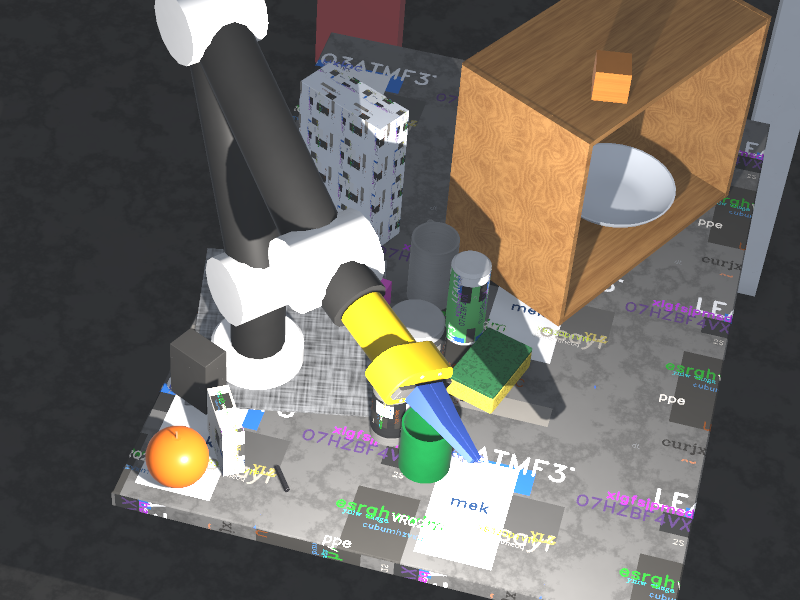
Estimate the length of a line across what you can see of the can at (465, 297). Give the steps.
Physical span ≈ 5.0 cm
Opposite edges: (448, 296), (486, 300)
Span in pixels = √((486 − 448)² + (300 − 296)²) = 38 px
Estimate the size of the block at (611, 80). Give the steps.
Physical span ≈ 6.3 cm
Opposite edges: (609, 101), (614, 52)
Span in pixels = √((614 − 609)² + (101 − 52)²) = 49 px
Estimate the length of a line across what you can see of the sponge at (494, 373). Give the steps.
Physical span ≈ 7.6 cm
Opposite edges: (467, 351), (511, 387)
Span in pixels = √((511 − 467)² + (387 − 351)²) = 57 px
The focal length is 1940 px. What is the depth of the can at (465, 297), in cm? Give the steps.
Distance from the camera = focal length × physical span ÷ span in pixels = 1940 × 5.0 ÷ 38 = 255.3 cm
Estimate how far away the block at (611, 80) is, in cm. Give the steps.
Distance from the camera = focal length × physical span ÷ span in pixels = 1940 × 6.3 ÷ 49 = 249.4 cm
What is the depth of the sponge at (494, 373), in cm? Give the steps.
Distance from the camera = focal length × physical span ÷ span in pixels = 1940 × 7.6 ÷ 57 = 258.7 cm
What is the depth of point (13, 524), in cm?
339.1
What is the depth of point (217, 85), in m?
2.26
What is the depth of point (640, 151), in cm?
285.8
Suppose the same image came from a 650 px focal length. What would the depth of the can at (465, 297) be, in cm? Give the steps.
Distance from the camera = focal length × physical span ÷ span in pixels = 650 × 5.0 ÷ 38 = 85.5 cm
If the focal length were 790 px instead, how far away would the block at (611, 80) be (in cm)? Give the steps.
Distance from the camera = focal length × physical span ÷ span in pixels = 790 × 6.3 ÷ 49 = 101.6 cm
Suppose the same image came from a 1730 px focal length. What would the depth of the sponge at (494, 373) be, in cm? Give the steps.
Distance from the camera = focal length × physical span ÷ span in pixels = 1730 × 7.6 ÷ 57 = 230.7 cm
